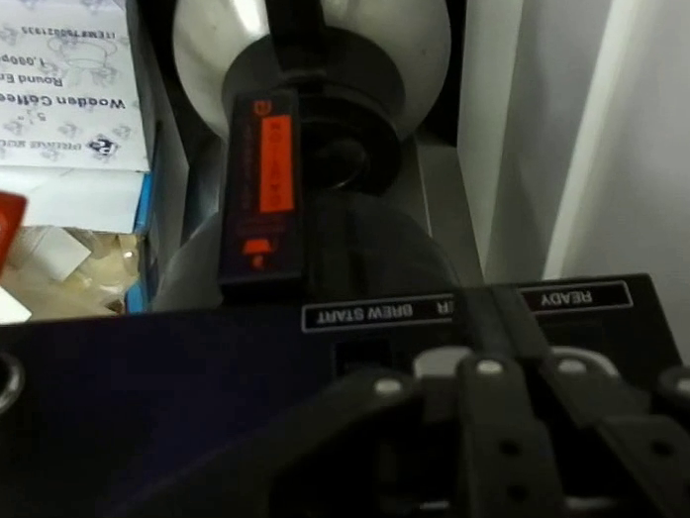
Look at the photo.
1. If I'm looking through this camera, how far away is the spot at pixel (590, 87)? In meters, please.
0.40 m.
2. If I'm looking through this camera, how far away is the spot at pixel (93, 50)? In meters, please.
0.46 m.
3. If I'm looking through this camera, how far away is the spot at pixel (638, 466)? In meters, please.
0.09 m.
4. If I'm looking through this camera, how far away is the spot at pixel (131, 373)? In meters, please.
0.19 m.
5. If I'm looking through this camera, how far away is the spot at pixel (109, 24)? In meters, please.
0.44 m.
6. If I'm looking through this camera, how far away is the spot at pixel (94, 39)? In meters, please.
0.45 m.
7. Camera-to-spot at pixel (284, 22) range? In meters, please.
0.33 m.
